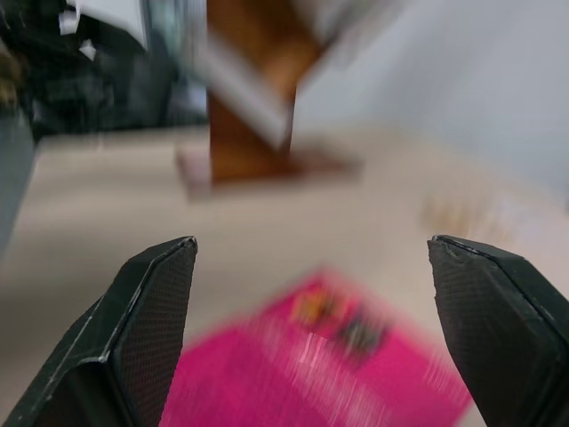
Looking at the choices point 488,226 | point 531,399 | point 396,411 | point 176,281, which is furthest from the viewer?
point 488,226

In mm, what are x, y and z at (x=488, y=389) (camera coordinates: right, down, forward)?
(43, 37, 72)

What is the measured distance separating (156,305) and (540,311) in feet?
0.238

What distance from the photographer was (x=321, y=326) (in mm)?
258

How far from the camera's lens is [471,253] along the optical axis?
8.1 cm

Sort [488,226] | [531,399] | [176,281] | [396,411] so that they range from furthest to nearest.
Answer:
[488,226] > [396,411] > [176,281] > [531,399]

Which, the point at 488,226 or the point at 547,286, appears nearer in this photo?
the point at 547,286

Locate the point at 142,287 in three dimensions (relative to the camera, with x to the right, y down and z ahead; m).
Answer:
(-0.027, 0.015, 0.070)

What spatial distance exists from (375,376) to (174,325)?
18.0 cm

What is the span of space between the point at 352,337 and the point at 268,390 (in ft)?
0.242

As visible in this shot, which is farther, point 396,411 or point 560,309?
point 396,411

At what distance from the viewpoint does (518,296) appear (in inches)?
2.60

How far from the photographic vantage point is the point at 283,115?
18.77 inches

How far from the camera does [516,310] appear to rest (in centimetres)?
6.4

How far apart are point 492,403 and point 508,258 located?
1.19 inches

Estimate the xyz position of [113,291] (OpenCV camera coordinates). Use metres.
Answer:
(-0.033, 0.015, 0.069)

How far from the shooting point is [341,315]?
0.886 ft

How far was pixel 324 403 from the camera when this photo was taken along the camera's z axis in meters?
0.203

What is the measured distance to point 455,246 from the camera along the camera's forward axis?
0.288 feet

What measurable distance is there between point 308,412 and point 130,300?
0.170 m

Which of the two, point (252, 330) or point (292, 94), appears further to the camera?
point (292, 94)

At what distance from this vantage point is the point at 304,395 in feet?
0.681
